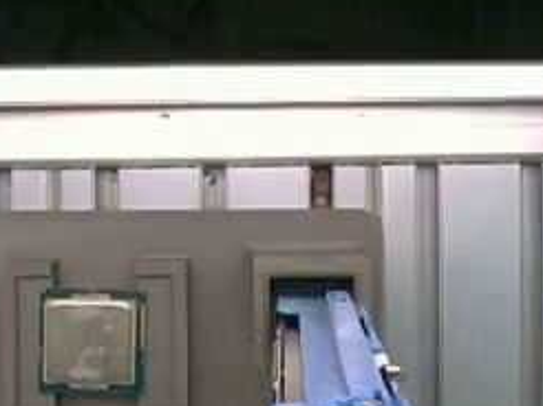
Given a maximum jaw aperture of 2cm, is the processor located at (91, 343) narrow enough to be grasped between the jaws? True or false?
false
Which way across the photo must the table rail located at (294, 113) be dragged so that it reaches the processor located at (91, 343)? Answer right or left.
left
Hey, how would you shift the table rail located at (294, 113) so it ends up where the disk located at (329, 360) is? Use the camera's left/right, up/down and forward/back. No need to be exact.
right 1cm; down 6cm; back 14cm
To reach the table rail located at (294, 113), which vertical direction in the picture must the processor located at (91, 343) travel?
up
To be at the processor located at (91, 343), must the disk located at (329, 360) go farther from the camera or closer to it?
farther
